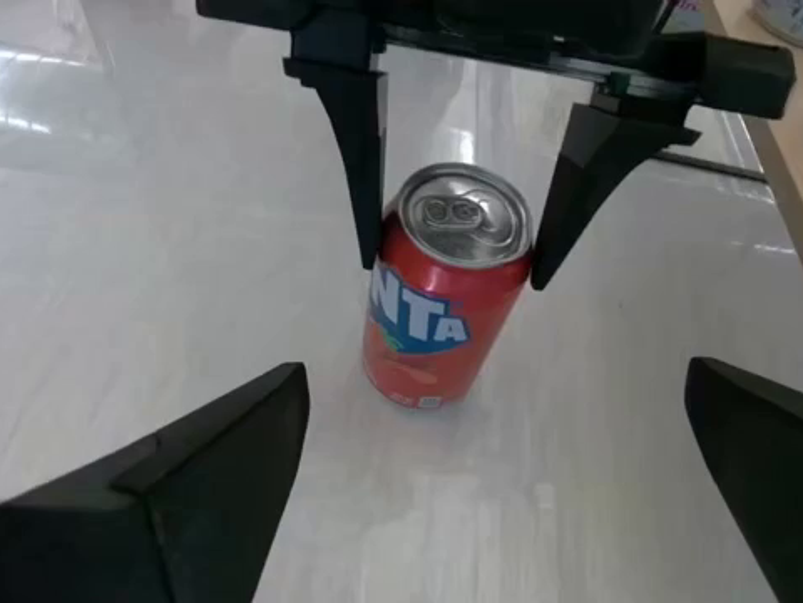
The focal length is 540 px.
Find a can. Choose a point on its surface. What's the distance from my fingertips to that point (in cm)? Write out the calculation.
Where the fingertips would meet: pixel (500, 392), depth: about 10.9 cm
Can: pixel (452, 267), depth: about 20.3 cm
Ahead = object depth - fingertip depth = 20.3 - 10.9 = 9.4 cm
Right of the fingertips: about -0.9 cm
Down from the fingertips: about -3.1 cm
Straight-line distance = sqrt(ahead^2 + right^2 + down^2) = sqrt(9.4^2 + (-0.9)^2 + (-3.1)^2) = 9.9 cm
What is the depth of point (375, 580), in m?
0.241
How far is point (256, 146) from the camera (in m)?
0.374
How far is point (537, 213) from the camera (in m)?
0.395
